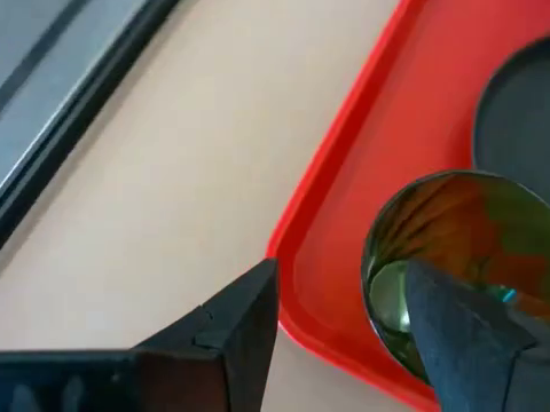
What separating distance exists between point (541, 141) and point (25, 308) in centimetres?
45.4

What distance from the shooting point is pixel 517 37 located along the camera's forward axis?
309 millimetres

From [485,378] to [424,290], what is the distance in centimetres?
2.6

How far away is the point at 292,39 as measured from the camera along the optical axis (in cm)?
34.8

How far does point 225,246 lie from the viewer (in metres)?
0.316

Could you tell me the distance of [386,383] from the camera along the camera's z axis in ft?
0.843

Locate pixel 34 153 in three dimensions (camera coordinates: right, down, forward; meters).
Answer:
(-0.217, -0.047, 0.357)

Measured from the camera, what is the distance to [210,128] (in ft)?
1.125

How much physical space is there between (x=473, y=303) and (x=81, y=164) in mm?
365

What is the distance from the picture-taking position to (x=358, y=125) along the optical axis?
0.311m

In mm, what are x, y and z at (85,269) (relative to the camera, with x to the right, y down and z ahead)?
(-163, 55, 336)

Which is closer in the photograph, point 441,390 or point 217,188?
point 441,390

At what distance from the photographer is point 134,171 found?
348 mm

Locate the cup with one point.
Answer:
(476, 269)

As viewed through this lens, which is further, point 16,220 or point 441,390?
point 16,220

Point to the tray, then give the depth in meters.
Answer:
[329,229], 0.297 meters

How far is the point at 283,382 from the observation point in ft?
0.928

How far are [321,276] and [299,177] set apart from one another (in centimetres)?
8.4

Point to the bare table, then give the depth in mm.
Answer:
[169,195], 336 mm
